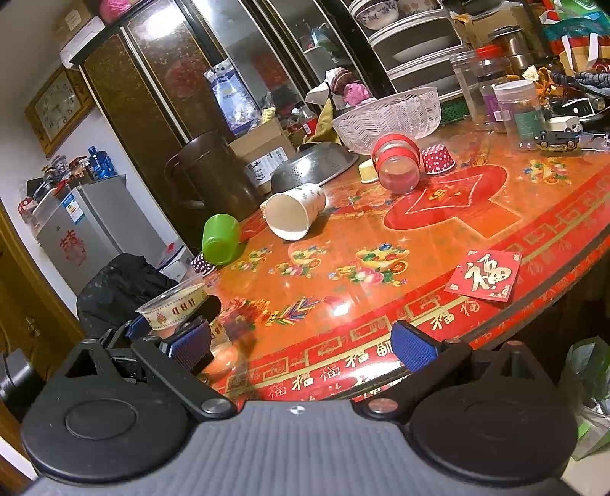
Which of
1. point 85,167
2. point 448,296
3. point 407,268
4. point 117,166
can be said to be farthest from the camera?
point 117,166

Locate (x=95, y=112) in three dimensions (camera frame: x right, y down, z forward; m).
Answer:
(-1.552, -1.073, 1.501)

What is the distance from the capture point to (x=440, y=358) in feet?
0.252

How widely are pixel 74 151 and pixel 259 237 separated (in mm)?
2151

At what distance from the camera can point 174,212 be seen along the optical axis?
137.4 cm

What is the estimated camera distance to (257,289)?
1.155 feet

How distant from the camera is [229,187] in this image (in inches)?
28.46

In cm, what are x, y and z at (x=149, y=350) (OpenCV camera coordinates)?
(-4.9, 3.0, 7.8)

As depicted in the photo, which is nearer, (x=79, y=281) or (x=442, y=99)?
(x=442, y=99)

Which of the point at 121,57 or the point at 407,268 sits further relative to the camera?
the point at 121,57

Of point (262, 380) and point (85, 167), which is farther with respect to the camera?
point (85, 167)

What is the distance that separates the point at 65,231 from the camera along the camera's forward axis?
1224mm

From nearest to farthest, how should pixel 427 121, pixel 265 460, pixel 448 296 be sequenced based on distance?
1. pixel 265 460
2. pixel 448 296
3. pixel 427 121

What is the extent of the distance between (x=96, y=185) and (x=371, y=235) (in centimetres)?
176.2

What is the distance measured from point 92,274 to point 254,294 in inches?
61.29

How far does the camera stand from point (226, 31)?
3.385ft

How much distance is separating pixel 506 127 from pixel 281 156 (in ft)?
2.163

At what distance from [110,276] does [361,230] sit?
1.230 meters

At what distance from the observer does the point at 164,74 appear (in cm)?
107.2

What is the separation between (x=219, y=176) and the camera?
27.91 inches

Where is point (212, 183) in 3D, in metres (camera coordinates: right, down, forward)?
(-0.239, -0.192, 0.712)

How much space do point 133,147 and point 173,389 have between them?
153.1cm

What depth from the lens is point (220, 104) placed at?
1.133 m
